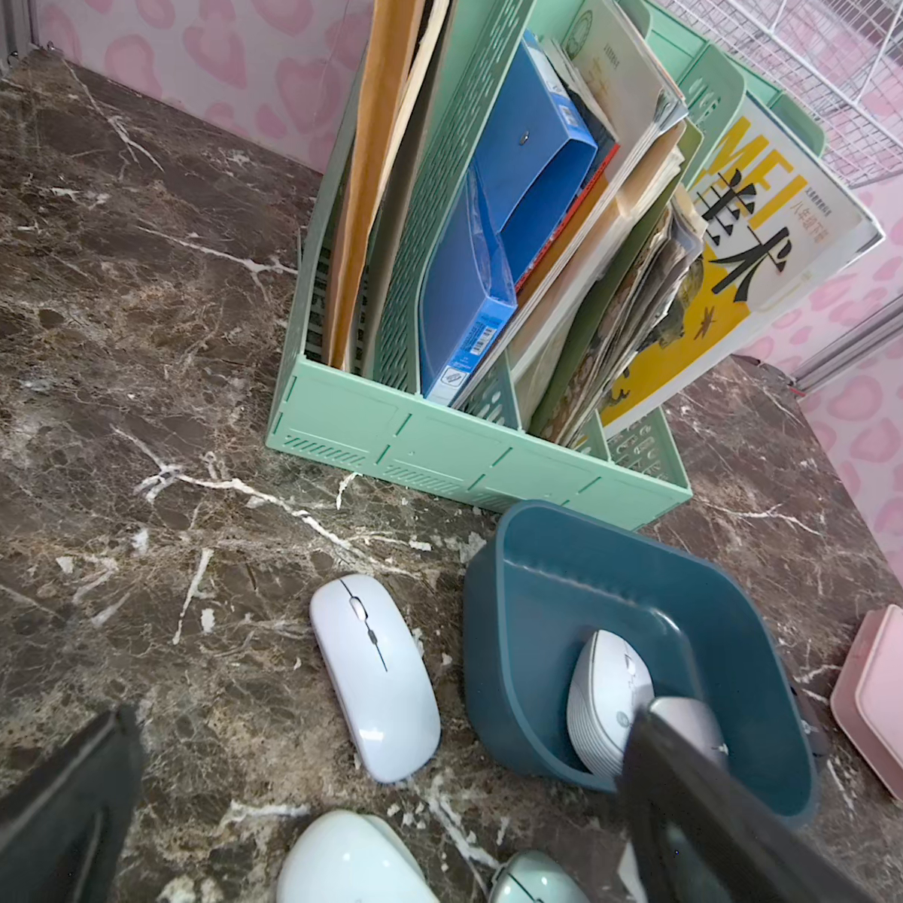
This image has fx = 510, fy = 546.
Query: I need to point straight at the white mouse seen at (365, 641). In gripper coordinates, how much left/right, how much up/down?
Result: 0.6 cm left, 14.2 cm down
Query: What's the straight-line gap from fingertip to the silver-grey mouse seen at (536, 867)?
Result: 27.0 cm
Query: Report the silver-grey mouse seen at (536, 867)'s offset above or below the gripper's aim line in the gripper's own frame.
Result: 23.7 cm down
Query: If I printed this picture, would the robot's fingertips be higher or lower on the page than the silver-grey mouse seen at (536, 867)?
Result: higher
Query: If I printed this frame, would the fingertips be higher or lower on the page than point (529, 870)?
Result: higher
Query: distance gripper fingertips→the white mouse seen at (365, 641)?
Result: 21.2 cm
